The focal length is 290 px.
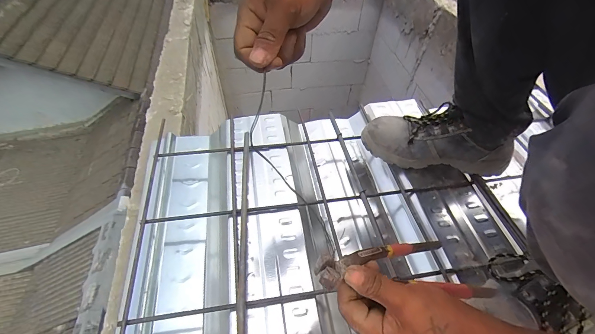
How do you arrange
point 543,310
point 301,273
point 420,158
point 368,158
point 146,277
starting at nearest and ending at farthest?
point 543,310 < point 146,277 < point 420,158 < point 368,158 < point 301,273

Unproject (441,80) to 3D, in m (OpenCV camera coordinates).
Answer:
(0.714, -0.430, 1.416)

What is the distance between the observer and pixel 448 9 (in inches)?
51.81

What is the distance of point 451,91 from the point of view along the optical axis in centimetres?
138.3

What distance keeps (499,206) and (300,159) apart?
444 millimetres

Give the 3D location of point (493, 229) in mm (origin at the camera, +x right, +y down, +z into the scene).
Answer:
(341, 108, 497)

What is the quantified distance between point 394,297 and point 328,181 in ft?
1.239

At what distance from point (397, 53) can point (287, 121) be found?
3.963 ft

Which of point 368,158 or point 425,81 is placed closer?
point 368,158

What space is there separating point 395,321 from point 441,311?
3.6cm

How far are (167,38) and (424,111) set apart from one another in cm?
90.2

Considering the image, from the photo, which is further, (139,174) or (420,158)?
(139,174)

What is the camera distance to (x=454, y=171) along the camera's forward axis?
57.5cm

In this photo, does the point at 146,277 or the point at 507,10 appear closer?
the point at 507,10

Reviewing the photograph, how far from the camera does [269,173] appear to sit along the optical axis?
54.5 cm

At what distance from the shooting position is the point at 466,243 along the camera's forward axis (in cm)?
47.6

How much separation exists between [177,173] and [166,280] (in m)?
0.243

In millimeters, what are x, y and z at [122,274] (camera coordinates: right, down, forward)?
(-287, 177, 467)

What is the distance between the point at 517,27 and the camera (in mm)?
367

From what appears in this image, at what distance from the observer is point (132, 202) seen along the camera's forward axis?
55.9cm

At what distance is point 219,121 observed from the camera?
1584 millimetres

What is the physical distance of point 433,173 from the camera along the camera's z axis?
1.886 ft

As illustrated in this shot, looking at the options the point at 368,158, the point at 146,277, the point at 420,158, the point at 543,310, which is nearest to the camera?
the point at 543,310
